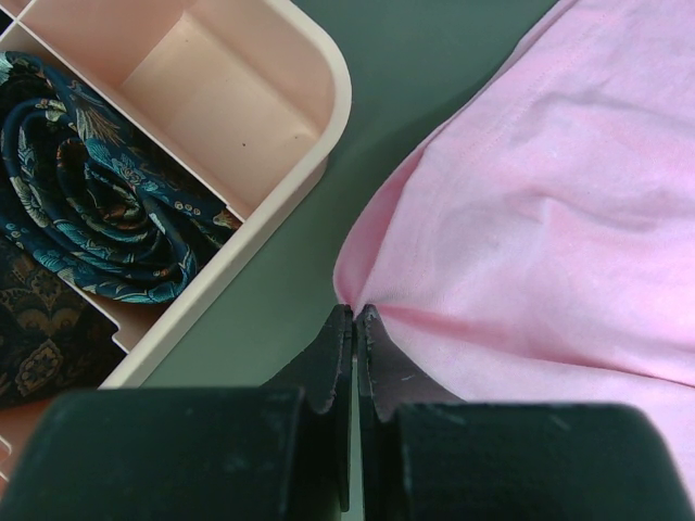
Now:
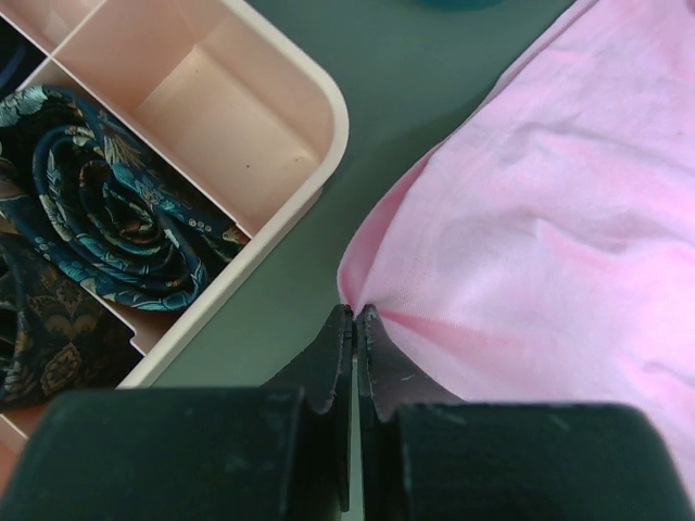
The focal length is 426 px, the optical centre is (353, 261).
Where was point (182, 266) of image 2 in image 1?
[170, 254]
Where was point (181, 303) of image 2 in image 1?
[169, 295]
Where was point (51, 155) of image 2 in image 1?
[22, 132]
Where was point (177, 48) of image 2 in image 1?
[164, 15]
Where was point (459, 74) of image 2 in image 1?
[474, 40]
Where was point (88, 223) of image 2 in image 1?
[67, 207]
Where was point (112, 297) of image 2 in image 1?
[92, 289]
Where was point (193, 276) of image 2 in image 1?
[181, 264]
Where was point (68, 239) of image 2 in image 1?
[44, 225]
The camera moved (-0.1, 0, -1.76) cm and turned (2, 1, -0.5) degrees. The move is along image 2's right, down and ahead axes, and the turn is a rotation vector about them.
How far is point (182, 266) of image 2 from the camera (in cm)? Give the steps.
Same point in image 1: (170, 254)
Lens distortion: small
With the camera's turn undone = (170, 254) rotated by (-2, -1, 0.5) degrees = (161, 267)
Parallax in x = 161 − 182 = -21 px
Pixels from centre = 161 − 353 = -192 px
Depth = (focal length × move right − pixels from centre × move ahead) ÷ parallax = (426 × (-0.1) − (-192) × (-1.76)) ÷ (-21) = (-42.6 − 337.92) ÷ (-21) = -380.52 ÷ (-21) = 18.1 cm
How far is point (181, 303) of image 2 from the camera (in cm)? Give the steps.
Same point in image 1: (169, 295)
Lens distortion: small
With the camera's turn undone = (169, 295) rotated by (-2, -1, 0.5) degrees = (159, 309)
Parallax in x = 159 − 181 = -22 px
Pixels from centre = 159 − 353 = -194 px
Depth = (focal length × move right − pixels from centre × move ahead) ÷ parallax = (426 × (-0.1) − (-194) × (-1.76)) ÷ (-22) = (-42.6 − 341.44) ÷ (-22) = -384.04 ÷ (-22) = 17.5 cm
